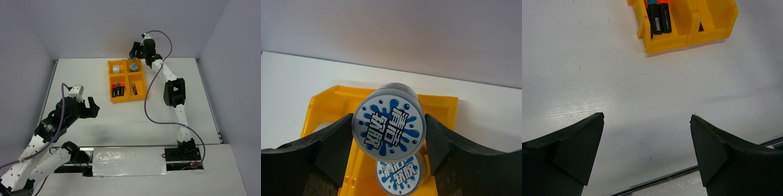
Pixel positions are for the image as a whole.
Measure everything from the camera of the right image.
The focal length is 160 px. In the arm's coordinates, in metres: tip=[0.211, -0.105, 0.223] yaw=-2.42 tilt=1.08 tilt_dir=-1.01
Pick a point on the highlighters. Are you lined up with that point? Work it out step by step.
Highlighters: pixel (658, 18)
Going straight down, the gripper lands at: (622, 123)
Gap right in the picture ≈ 0.075 m
Gap up in the picture ≈ 0.258 m
Picture right, in the arm's axes = (cos(yaw), sin(yaw)) = (cos(-2.42), sin(-2.42)) = (-0.751, -0.661)
Picture up, in the arm's axes = (-sin(yaw), cos(yaw)) = (0.661, -0.751)
Move = gap right × picture right + gap up × picture up = 0.075 × (-0.751, -0.661) + 0.258 × (0.661, -0.751) = (0.114, -0.243) m
New position = tip + move = (0.211, -0.105) + (0.114, -0.243) = (0.325, -0.348) m
Distance to move = √(0.114² + (-0.243)²) = 0.268 m
Lined up (within 0.02 m)? 0.268 ≥ 0.02, so no
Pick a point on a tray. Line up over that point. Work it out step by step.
Tray: pixel (685, 40)
Going straight down, the gripper lands at: (622, 123)
Gap right in the picture ≈ 0.136 m
Gap up in the picture ≈ 0.199 m
Picture right, in the arm's axes = (cos(yaw), sin(yaw)) = (cos(-2.42), sin(-2.42)) = (-0.751, -0.661)
Picture up, in the arm's axes = (-sin(yaw), cos(yaw)) = (0.661, -0.751)
Move = gap right × picture right + gap up × picture up = 0.136 × (-0.751, -0.661) + 0.199 × (0.661, -0.751) = (0.029, -0.239) m
New position = tip + move = (0.211, -0.105) + (0.029, -0.239) = (0.240, -0.344) m
Distance to move = √(0.029² + (-0.239)²) = 0.241 m
Lined up before moving (within 0.02 m)? 0.241 ≥ 0.02, so no
